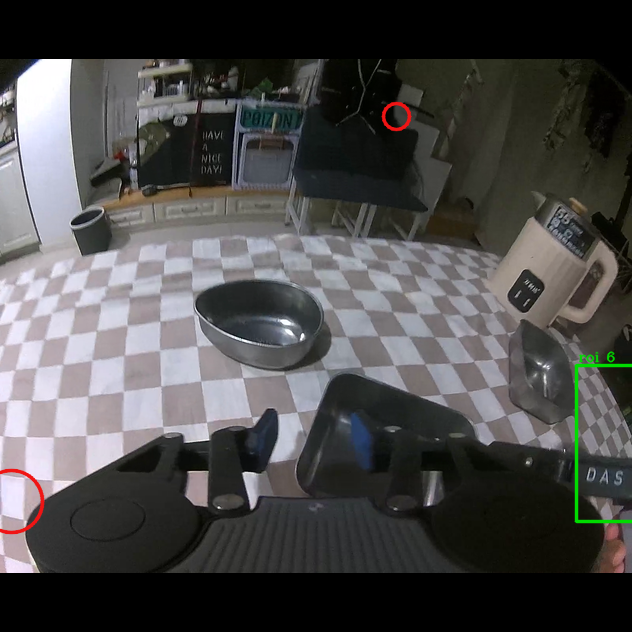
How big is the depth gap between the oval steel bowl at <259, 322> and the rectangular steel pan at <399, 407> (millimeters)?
roughly 67 mm

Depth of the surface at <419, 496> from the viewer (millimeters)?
roughly 62 mm

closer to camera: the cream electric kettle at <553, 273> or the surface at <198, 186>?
the cream electric kettle at <553, 273>

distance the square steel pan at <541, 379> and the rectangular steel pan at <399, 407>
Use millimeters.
roughly 287 mm

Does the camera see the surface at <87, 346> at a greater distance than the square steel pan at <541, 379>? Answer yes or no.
no

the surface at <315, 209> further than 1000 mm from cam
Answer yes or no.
yes

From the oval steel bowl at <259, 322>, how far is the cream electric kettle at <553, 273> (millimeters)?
roughly 447 mm

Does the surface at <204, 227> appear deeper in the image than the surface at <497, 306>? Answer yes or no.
yes

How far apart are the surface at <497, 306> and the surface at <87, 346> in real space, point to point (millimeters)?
roughly 582 mm

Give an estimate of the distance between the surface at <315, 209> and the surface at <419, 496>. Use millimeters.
roughly 2018 mm

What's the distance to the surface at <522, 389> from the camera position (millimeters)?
roughly 277 mm

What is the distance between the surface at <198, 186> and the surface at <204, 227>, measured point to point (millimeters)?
roughly 285 mm

